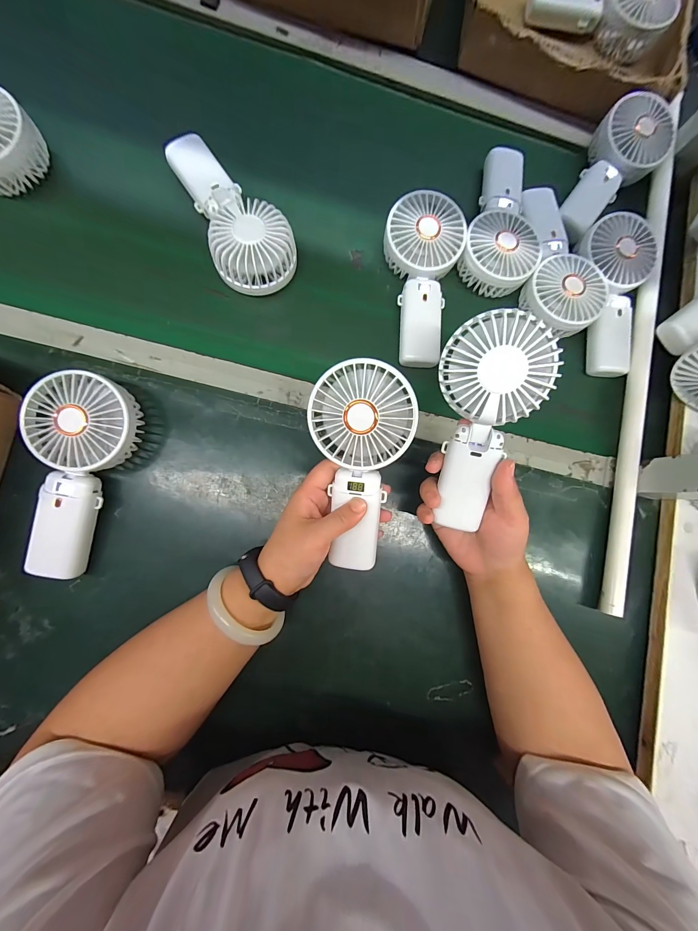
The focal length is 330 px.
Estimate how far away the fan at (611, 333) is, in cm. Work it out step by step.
Edges: (614, 212), (626, 375)
Actual size ≈ 19.2 cm
Size in pixels = √((626 - 614)² + (375 - 212)²) = 163 px
Depth = focal length · actual size / size in pixels = 330 · 19.2 / 163 = 38.9 cm
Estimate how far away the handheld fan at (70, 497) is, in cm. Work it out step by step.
Edges: (73, 369), (73, 579)
Actual size ≈ 19.5 cm
Size in pixels = 579 - 369 = 210 px
Depth = focal length · actual size / size in pixels = 330 · 19.5 / 210 = 30.6 cm
